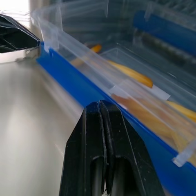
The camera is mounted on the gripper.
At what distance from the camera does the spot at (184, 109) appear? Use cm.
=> 15.1
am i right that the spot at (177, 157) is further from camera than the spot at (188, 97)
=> No.
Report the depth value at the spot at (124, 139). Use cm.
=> 6.2
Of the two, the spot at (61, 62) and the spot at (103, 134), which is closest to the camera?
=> spot at (103, 134)
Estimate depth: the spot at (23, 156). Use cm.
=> 14.4
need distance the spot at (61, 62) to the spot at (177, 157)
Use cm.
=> 10.6
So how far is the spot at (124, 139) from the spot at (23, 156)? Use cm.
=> 12.0
